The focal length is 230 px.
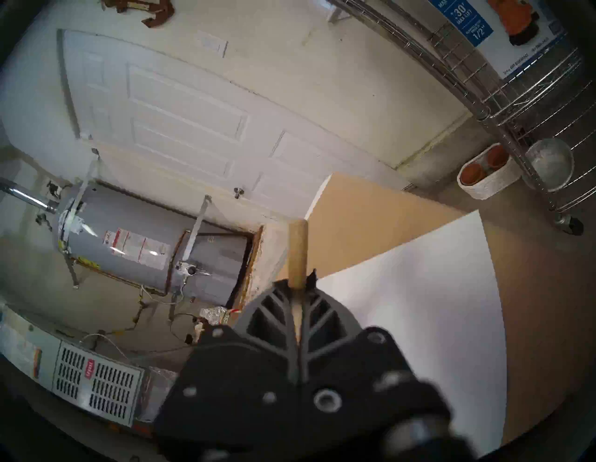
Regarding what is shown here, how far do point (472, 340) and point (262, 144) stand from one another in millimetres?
1213

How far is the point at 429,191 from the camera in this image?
3.780 ft

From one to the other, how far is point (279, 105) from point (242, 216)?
101.9cm

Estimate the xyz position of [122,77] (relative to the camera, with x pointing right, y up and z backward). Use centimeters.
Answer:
(-84.4, 72.4, -91.6)

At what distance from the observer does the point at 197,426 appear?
0.043 meters

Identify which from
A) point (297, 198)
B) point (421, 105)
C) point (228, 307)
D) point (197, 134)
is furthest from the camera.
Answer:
point (228, 307)

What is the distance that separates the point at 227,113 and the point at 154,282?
1.304 m

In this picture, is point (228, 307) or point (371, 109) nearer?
point (371, 109)

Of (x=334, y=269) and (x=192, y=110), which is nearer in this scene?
(x=334, y=269)

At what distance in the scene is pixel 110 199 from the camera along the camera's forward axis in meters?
1.536

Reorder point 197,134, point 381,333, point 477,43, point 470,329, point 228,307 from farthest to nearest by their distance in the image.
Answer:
1. point 228,307
2. point 197,134
3. point 477,43
4. point 470,329
5. point 381,333

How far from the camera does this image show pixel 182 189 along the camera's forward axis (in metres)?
1.607

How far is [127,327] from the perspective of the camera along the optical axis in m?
1.678

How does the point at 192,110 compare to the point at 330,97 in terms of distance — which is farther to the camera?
the point at 192,110

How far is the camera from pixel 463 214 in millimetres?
149

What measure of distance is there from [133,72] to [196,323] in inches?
65.61

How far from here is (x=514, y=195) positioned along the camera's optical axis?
729mm

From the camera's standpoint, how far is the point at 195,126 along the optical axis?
1151mm

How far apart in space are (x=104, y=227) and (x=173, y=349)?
115.7cm

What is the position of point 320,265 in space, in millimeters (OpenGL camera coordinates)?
(36, -55, -314)

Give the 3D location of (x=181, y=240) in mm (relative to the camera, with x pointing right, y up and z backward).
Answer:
(-818, -109, -1574)

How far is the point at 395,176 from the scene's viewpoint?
1196 mm

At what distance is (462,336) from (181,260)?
5.528 feet
